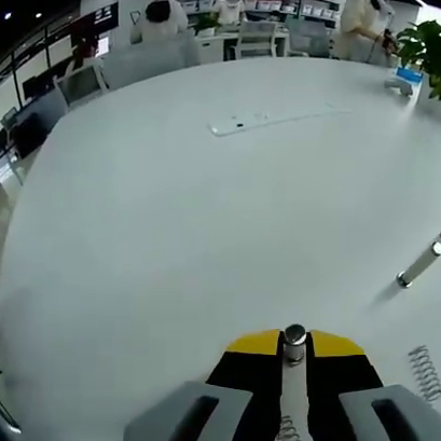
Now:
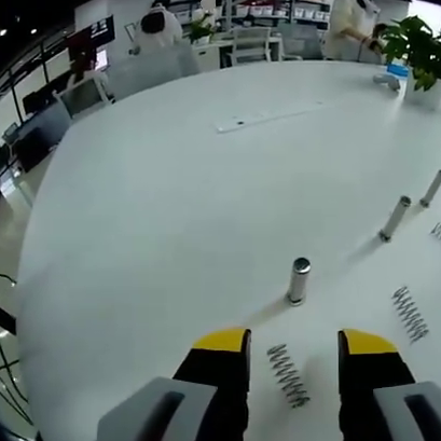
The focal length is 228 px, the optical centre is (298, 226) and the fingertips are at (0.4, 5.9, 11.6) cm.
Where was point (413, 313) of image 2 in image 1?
[428, 372]
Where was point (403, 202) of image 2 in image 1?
[434, 250]
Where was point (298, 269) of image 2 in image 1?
[291, 339]
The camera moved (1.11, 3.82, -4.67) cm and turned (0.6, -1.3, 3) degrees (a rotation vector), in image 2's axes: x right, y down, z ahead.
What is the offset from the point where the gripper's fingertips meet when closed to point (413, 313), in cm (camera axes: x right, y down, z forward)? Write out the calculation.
Match in image 1: (428, 372)
Lens distortion: too large to triangulate
Depth by eye ~ 18.7 cm
Right of the camera ~ 11.0 cm
Down from the camera ~ 8.3 cm
From the fingertips = (right, down, depth) - fingertips = (11.0, 8.3, 18.7) - (0.4, 5.9, 11.6) = (10.6, 2.4, 7.1) cm
Between the fingers? no
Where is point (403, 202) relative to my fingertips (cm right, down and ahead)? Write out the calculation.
Match in image 1: (434, 250)
Lens distortion: too large to triangulate
Depth by eye ~ 19.9 cm
Right of the camera ~ 10.0 cm
Down from the camera ~ -2.3 cm
From the fingertips = (right, down, depth) - fingertips = (10.0, -2.3, 19.9) - (0.4, 5.9, 11.6) = (9.6, -8.2, 8.3) cm
Between the fingers? no
